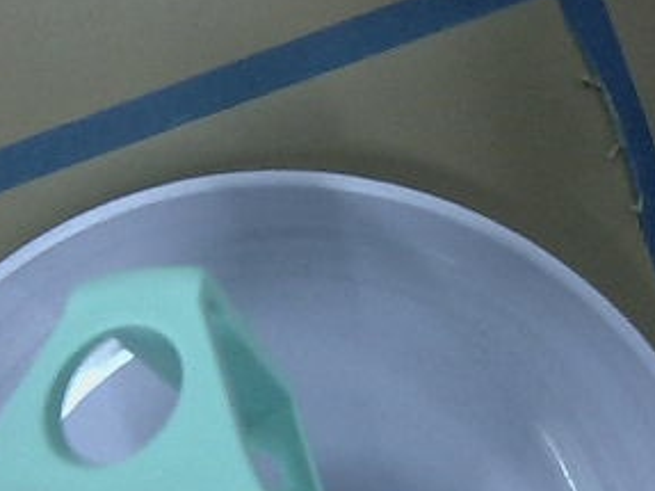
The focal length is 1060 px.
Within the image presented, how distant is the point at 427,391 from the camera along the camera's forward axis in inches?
9.43

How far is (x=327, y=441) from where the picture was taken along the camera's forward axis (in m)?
0.241

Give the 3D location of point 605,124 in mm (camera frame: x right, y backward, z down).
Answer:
(64, -244, -28)

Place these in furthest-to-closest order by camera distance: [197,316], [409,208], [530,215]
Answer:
[530,215] → [409,208] → [197,316]

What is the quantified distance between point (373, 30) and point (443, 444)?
9.6 cm

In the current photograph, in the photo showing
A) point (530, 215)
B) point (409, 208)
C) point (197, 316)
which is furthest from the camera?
point (530, 215)

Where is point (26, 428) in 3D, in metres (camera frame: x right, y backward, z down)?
(-0.041, -0.144, 0.025)

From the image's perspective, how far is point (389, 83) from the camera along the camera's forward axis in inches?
9.75

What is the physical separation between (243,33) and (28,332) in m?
0.084

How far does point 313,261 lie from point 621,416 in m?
0.076

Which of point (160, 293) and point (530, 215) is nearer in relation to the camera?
point (160, 293)

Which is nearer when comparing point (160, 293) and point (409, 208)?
point (160, 293)

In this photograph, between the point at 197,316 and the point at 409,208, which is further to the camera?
the point at 409,208

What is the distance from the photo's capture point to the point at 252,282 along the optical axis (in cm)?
23.8

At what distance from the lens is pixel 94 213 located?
22.6 cm

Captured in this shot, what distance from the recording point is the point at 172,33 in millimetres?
251

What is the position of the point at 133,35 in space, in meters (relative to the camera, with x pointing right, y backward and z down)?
(-0.045, -0.252, -0.048)

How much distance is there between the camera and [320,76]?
249 mm

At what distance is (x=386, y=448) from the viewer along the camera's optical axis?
0.240 m

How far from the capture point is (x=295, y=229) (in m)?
0.231

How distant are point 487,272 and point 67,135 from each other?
10.3 centimetres

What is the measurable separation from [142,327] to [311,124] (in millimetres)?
104

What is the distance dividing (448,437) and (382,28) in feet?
0.312
